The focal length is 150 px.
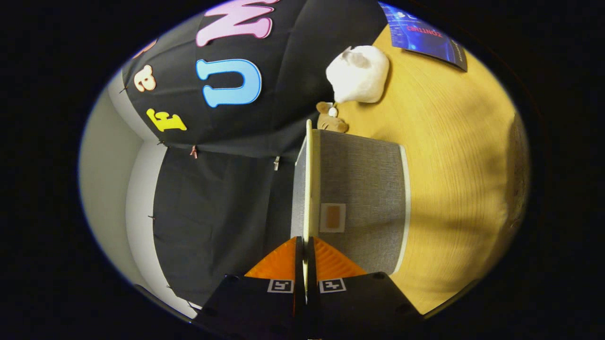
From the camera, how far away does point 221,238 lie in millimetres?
892

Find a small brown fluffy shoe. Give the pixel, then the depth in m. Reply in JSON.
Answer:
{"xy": [330, 122], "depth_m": 0.498}

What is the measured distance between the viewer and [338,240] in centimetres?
16.4

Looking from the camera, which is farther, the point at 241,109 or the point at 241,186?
the point at 241,186

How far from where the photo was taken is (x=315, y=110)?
0.694 m

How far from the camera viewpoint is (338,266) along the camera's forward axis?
0.087 m

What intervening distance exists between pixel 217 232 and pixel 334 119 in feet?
3.529

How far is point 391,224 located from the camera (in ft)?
0.611

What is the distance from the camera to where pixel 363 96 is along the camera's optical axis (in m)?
0.266

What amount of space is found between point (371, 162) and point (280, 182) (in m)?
0.861

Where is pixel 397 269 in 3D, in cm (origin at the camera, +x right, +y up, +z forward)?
(15.5, -18.3, 18.1)

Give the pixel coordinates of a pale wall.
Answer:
(108,180)

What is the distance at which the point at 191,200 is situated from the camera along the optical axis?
93.4cm

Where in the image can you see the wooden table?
[453, 155]

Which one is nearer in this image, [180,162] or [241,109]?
[241,109]

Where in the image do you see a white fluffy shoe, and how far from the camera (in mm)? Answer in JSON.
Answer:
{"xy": [358, 74], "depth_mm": 227}

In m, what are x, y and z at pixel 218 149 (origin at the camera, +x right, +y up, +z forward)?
(-0.655, 0.227, 1.002)

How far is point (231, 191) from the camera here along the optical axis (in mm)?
980

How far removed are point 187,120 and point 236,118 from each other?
0.361 m

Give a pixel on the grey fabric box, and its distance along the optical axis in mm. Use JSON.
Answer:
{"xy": [363, 188], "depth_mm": 187}

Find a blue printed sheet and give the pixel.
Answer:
[425,36]

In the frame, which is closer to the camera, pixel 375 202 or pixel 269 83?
pixel 375 202

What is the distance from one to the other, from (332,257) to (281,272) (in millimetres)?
41
